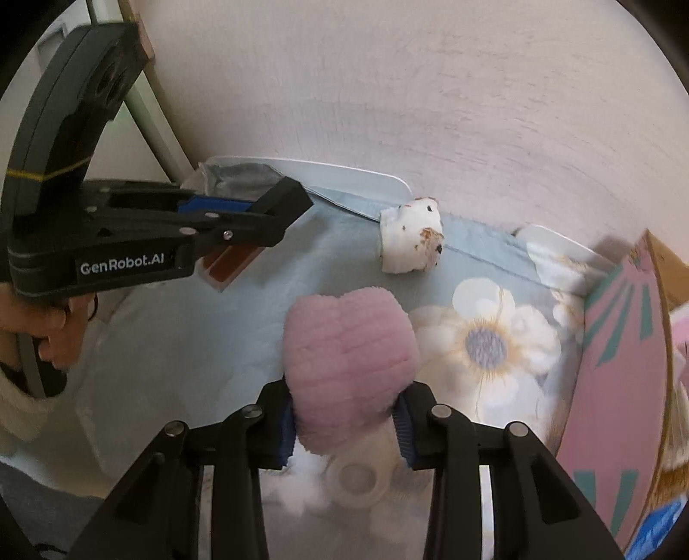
1. Which one is closer to the lens, the surface at (133, 338) or the surface at (144, 273), in this image?
The surface at (144, 273)
2. Is it the case that the surface at (511, 267) lies farther from the camera than the surface at (390, 67)?
Yep
3. How far is the surface at (133, 338) away from the surface at (520, 409)? No need to be exact.
14 inches
4. Work out how far the surface at (329, 436) is from the camera's viewpoint. No need to be exact.
4 inches
5. Estimate how far from the lens the surface at (287, 146) is. No need to be exact.
9 inches
